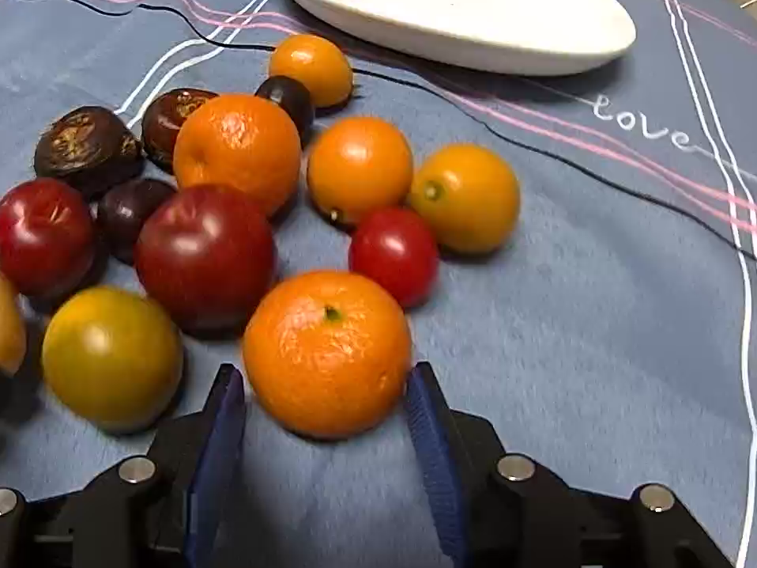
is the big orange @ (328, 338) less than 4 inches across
Yes.
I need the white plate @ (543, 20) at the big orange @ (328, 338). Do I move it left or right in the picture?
Left.
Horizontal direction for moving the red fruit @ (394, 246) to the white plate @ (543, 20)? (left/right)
Right.
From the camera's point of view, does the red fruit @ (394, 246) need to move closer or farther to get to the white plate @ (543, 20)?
Farther.
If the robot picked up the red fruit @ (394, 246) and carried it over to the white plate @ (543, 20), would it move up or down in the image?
Up.
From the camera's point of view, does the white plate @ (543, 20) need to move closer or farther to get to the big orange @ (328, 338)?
Closer.
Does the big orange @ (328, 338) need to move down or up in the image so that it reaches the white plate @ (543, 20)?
Up.
